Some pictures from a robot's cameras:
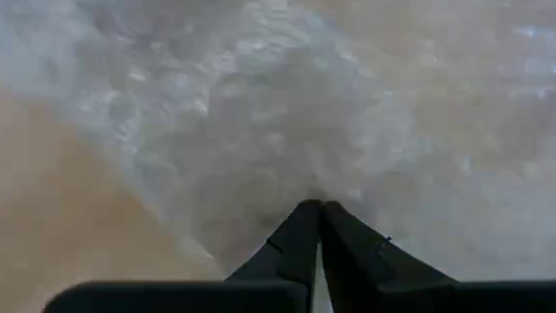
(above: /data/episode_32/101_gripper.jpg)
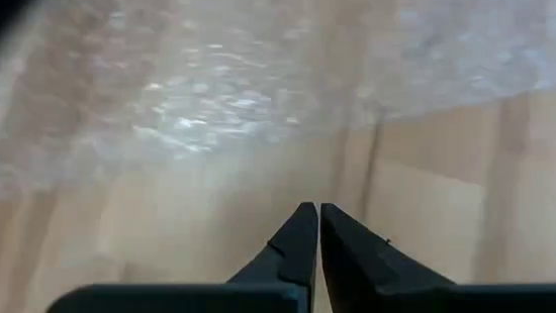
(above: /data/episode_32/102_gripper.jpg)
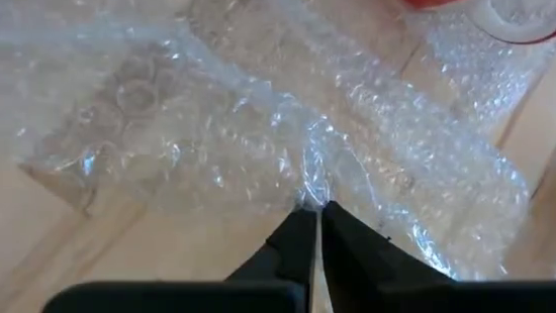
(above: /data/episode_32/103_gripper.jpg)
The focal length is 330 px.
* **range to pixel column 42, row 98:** 18 cm
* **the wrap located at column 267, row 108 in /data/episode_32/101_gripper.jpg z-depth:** 11 cm
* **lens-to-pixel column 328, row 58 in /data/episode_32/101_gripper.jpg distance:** 11 cm
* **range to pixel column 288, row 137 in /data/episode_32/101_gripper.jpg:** 11 cm
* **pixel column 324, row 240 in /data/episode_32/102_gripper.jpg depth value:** 9 cm
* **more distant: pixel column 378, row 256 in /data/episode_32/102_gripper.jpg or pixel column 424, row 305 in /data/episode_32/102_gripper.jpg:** Pixel column 378, row 256 in /data/episode_32/102_gripper.jpg
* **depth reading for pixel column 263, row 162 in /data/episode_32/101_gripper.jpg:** 11 cm
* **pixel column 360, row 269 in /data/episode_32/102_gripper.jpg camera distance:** 6 cm
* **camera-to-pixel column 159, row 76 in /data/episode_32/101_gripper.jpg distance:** 11 cm
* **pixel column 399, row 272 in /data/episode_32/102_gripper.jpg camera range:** 6 cm
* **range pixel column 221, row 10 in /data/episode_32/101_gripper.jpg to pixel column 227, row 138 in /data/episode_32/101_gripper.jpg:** 4 cm
